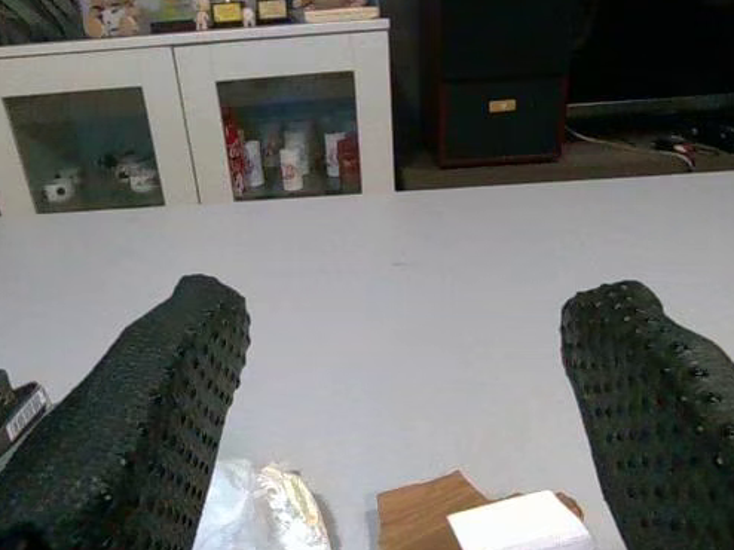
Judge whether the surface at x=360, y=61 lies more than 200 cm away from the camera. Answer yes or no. no
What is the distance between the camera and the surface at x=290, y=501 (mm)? Estimated at 246 mm.
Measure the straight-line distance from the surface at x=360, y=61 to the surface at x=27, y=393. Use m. It's about 0.827 m.
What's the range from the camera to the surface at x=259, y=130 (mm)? I'd estimate 1113 mm.
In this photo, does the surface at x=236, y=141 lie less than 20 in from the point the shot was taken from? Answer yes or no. no
